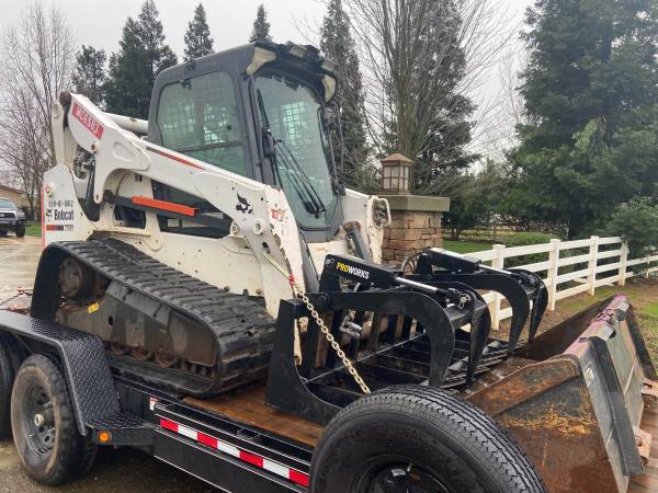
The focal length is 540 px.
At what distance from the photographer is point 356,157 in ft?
41.2

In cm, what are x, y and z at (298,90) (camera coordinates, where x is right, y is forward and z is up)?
(-24, 420, 122)

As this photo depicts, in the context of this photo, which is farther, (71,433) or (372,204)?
(372,204)

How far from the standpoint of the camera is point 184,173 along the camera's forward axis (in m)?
3.59

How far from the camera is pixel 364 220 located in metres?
4.60

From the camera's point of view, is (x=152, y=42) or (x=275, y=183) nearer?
(x=275, y=183)

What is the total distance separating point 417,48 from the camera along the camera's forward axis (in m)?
11.3

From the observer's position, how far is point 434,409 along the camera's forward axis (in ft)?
6.66

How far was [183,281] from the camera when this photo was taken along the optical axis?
3.66m

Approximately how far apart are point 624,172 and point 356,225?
1131 cm

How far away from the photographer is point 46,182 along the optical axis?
4.66m

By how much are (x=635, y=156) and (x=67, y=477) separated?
44.7ft

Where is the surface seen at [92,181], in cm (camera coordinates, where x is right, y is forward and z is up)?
(-190, 431, 52)

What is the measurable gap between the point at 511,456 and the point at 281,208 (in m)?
1.88

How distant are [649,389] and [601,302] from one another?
2.42 feet

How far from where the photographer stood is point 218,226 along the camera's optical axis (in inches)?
143

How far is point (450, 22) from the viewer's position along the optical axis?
1147 cm

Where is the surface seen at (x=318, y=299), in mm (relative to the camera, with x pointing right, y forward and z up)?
(-56, 2895, -287)

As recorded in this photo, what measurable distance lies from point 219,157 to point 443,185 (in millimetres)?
9759

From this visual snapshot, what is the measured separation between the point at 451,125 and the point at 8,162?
30.2 metres

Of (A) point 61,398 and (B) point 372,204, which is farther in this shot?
(B) point 372,204

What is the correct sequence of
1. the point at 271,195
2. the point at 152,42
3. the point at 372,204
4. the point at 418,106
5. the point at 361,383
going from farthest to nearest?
the point at 152,42 > the point at 418,106 > the point at 372,204 > the point at 271,195 > the point at 361,383

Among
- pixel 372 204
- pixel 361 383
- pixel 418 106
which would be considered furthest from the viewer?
pixel 418 106
